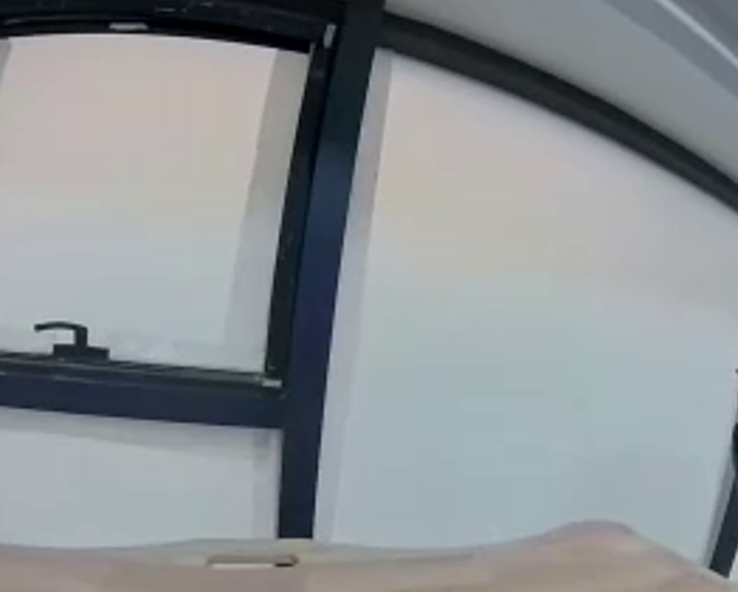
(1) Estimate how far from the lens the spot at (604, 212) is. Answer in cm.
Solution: The depth is 107.7 cm.
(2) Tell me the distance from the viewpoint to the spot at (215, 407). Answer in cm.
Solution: It's about 76.3 cm away.
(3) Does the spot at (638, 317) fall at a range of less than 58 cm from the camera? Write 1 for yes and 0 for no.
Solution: 0
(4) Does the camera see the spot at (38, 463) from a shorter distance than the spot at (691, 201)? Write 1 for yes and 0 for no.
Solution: 1
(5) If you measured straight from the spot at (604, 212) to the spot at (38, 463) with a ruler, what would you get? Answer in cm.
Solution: Close to 145.2 cm.
